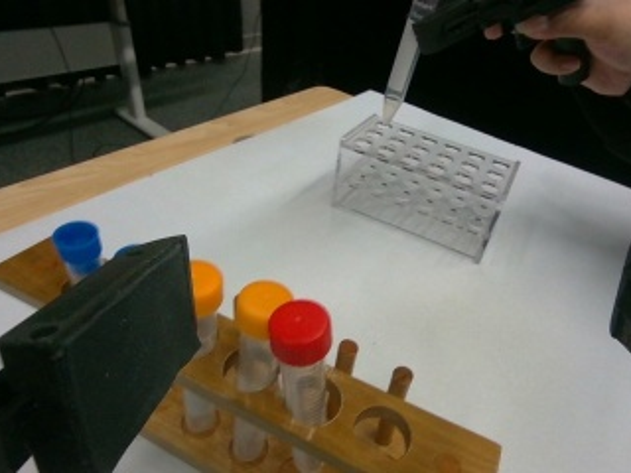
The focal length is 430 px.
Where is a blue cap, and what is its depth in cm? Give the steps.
Position in the image: (75, 241)
Opposite edges: (72, 221), (81, 264)
Apparent span = √((81 - 72)² + (264 - 221)²) = 44 px
Actual span ≈ 1.9 cm
Distance = focal length × actual span / apparent span = 430 × 1.9 / 44 = 18.6 cm
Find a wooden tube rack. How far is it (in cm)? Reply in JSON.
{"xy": [430, 448], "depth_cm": 16.3}
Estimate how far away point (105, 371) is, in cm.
6.1
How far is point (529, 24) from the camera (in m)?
0.277
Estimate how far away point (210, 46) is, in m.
2.401
